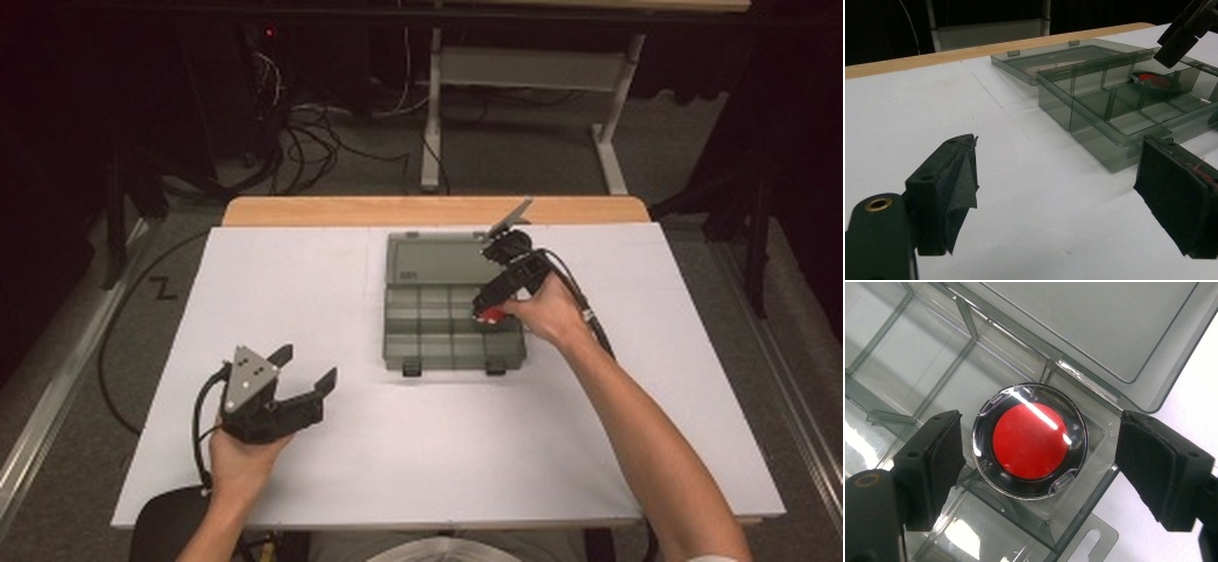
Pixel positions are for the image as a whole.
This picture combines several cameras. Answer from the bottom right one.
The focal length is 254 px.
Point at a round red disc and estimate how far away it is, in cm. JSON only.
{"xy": [1030, 441], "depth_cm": 13.2}
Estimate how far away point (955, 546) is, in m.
0.141
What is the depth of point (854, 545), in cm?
4.6
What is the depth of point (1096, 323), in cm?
15.0
